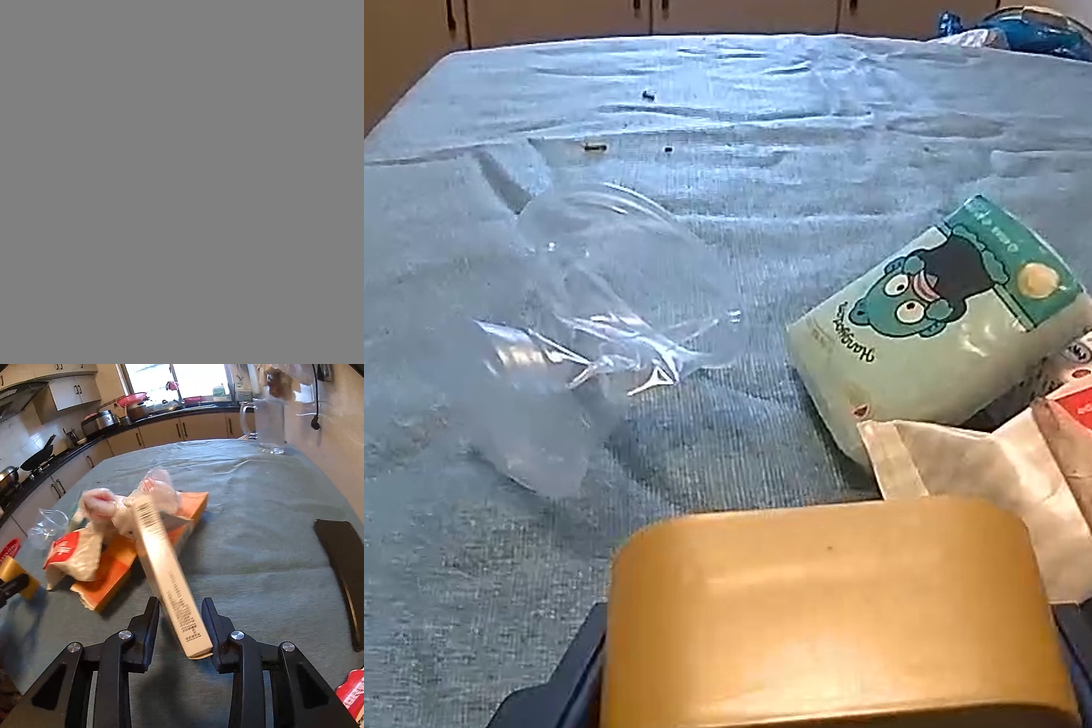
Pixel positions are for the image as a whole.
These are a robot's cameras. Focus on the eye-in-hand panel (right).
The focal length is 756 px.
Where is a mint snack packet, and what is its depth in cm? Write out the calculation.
Pixel: (943, 317)
Edges: (820, 416), (1055, 250)
Apparent size = sqrt((1055 - 820)^2 + (416 - 250)^2) = 288 px
Real size ≈ 7.7 cm
Distance from the camera = focal length * real size / apparent size = 756 * 7.7 / 288 = 20.2 cm
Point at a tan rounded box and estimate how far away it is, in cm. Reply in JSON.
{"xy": [832, 661], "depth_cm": 8.0}
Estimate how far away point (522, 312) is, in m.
0.24
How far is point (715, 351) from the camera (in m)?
0.24
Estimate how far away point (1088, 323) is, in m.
0.19
